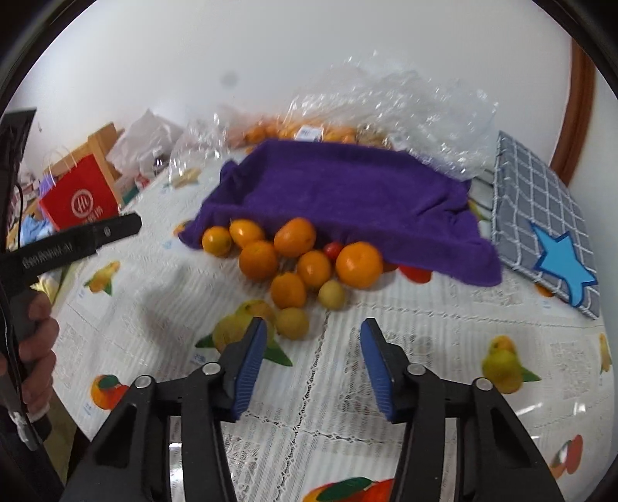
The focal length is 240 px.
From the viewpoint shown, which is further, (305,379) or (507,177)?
(507,177)

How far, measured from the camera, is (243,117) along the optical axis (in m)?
0.428

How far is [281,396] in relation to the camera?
16.2 centimetres

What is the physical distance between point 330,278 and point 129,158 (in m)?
0.664

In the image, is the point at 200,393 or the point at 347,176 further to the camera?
the point at 347,176

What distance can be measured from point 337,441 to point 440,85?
0.491 metres

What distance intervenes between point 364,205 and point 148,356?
0.307 m

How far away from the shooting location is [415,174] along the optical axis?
0.338m

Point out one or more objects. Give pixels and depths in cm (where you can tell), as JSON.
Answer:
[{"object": "blue star", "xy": [564, 258]}, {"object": "purple towel", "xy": [339, 193], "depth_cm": 32.0}]

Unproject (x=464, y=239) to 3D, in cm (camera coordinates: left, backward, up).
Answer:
(-16.9, -22.7, 2.7)

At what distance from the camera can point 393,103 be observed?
0.360 m

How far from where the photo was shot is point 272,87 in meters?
0.455

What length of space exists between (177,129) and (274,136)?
40.1 cm

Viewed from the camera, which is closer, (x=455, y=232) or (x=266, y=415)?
(x=266, y=415)

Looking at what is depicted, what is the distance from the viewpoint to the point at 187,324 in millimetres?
201

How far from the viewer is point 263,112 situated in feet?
1.668

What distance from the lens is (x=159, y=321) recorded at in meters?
0.202

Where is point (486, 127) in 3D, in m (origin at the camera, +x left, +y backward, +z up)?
(-0.270, -0.251, 0.213)
